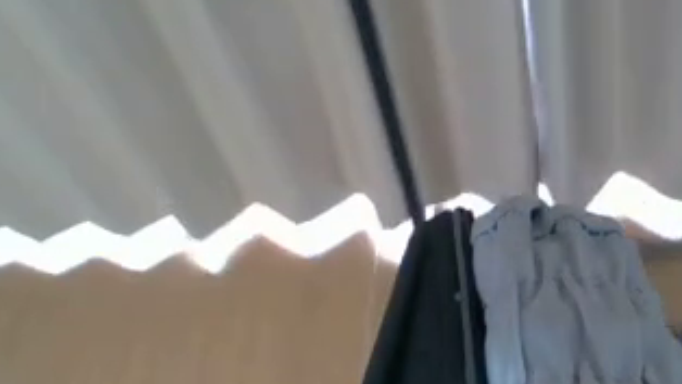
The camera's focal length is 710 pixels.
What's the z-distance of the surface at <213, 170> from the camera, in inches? 49.1 inches
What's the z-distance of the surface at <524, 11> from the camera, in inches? 35.0 inches
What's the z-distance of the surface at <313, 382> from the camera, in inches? 42.9 inches
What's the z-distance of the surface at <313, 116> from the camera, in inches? 44.2 inches
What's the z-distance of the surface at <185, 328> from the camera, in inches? 48.7 inches
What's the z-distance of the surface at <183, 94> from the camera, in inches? 44.7 inches
